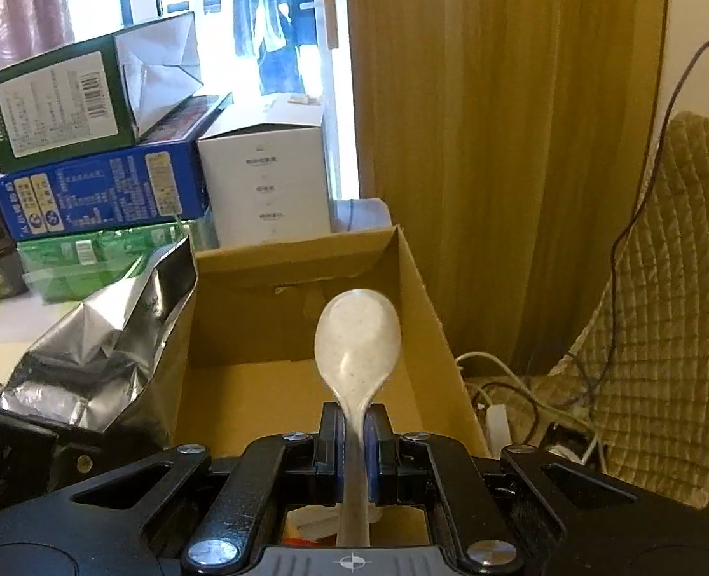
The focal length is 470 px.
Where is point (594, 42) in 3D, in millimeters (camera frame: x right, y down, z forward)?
(355, -367, 575)

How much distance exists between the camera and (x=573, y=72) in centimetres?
60.5

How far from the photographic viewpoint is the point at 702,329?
50.2cm

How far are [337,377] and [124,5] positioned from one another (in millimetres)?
1725

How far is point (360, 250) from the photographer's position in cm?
38.6

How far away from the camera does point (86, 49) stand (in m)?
0.375

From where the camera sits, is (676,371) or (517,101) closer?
(676,371)

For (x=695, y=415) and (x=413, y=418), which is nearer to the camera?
(x=413, y=418)

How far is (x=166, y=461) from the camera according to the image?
0.278 feet

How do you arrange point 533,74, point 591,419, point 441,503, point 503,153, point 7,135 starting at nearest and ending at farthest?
point 441,503, point 7,135, point 533,74, point 503,153, point 591,419

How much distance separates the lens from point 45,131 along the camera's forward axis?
1.387 ft

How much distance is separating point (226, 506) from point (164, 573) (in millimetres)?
19

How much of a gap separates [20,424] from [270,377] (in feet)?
1.149

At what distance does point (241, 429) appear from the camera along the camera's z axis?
38.8 centimetres

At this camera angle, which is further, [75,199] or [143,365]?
[75,199]

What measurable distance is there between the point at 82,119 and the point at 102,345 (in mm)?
407

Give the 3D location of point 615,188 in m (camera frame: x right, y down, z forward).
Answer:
(0.453, -0.175, 0.726)

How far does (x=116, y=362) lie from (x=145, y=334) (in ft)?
0.042

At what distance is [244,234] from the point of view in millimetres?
529

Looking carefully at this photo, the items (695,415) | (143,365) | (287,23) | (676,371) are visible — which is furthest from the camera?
(287,23)

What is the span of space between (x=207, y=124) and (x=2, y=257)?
341 mm

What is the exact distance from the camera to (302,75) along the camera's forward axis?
1.972m

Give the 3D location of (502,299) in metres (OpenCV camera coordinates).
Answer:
(0.270, 0.020, 0.846)
